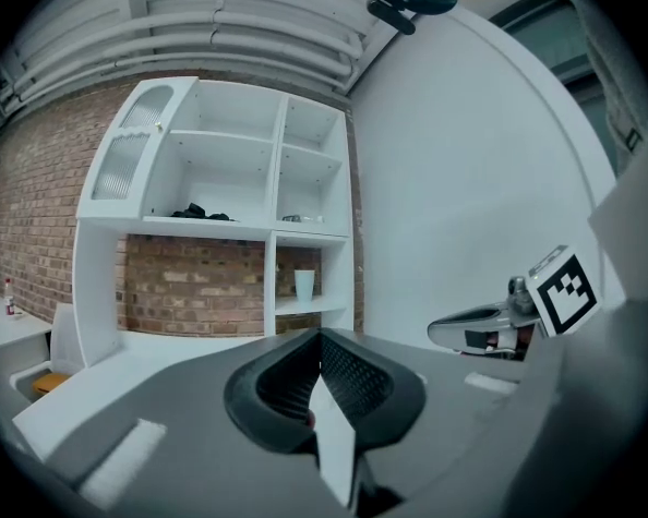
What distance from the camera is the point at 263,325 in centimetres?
75.4

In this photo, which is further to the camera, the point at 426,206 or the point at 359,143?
the point at 359,143

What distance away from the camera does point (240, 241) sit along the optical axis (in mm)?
727

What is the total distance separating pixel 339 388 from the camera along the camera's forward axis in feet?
0.284

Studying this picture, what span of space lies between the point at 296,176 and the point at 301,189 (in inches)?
3.15

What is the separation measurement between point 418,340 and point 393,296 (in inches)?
9.95

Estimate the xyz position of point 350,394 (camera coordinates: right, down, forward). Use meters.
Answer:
(0.015, 0.076, 0.078)

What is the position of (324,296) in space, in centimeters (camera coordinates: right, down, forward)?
(0.3, 17.4, 76.4)

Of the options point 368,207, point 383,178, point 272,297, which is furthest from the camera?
point 368,207

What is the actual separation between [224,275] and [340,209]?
23.52 inches

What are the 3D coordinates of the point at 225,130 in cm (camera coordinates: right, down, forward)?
(-50.4, -65.4, 62.3)

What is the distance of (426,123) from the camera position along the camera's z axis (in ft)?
1.914

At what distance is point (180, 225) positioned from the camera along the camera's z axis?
394 millimetres

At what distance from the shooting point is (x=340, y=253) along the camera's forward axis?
0.643 meters

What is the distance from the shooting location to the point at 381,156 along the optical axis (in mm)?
878

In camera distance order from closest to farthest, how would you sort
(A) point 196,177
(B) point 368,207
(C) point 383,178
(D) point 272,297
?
1. (D) point 272,297
2. (A) point 196,177
3. (C) point 383,178
4. (B) point 368,207

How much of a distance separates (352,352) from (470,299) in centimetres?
66.7

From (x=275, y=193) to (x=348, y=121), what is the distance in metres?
1.157

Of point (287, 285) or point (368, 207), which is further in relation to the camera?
point (368, 207)

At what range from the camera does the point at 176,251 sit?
23.40 inches

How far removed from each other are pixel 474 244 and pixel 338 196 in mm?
557

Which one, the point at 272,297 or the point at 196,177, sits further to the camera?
the point at 196,177

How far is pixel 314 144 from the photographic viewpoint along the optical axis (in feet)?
2.765
